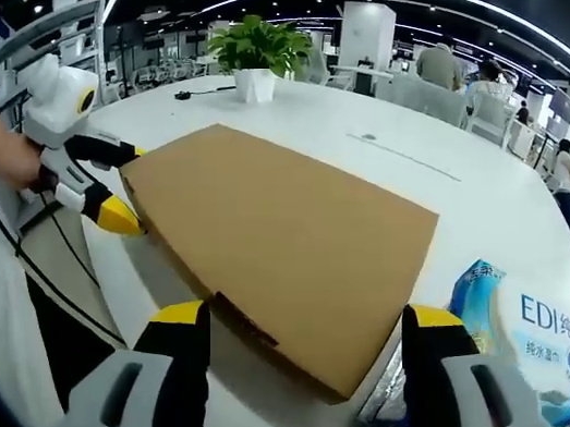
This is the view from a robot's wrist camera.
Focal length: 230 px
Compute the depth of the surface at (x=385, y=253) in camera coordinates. 5.1 in, roughly.
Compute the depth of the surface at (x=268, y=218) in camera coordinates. 6.0 in, roughly.
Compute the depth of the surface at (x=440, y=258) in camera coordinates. 9.4 in, roughly.
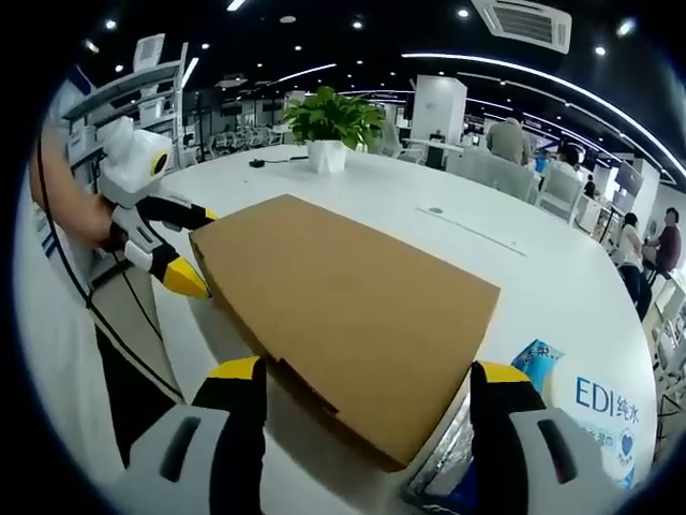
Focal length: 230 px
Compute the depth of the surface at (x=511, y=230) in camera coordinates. 20.2 in, roughly.
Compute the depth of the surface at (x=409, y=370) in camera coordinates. 4.0 in, roughly.
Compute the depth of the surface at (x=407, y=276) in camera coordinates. 6.5 in, roughly.
